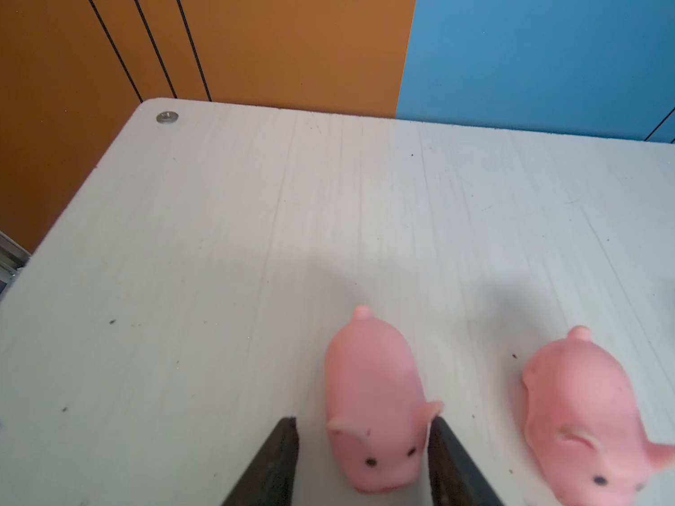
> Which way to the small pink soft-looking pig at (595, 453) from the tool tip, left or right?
right
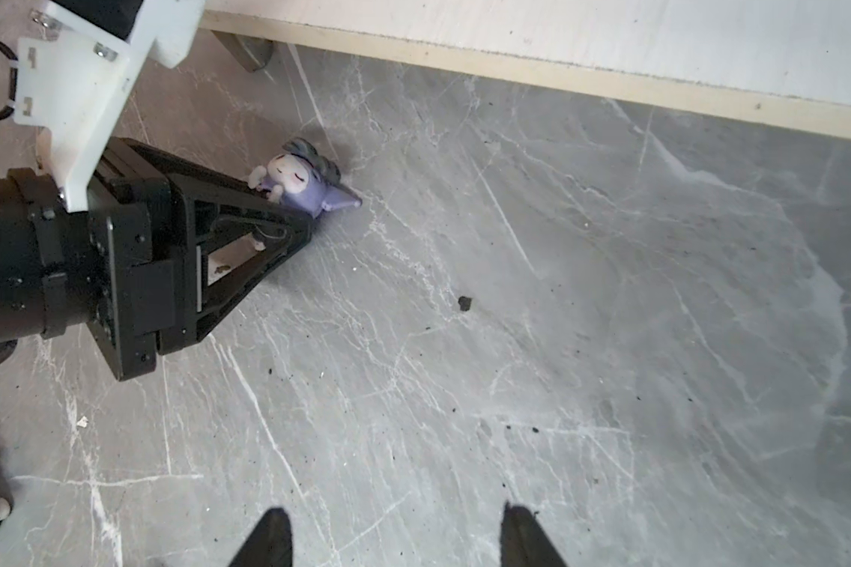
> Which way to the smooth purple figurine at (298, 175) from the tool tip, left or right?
left
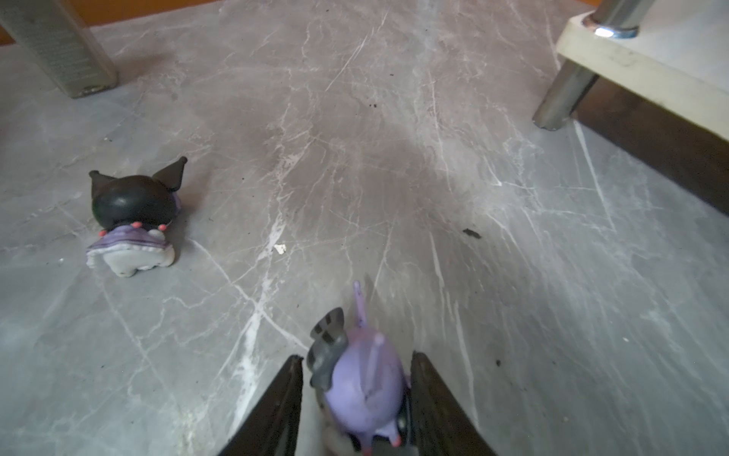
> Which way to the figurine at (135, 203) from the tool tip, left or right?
left
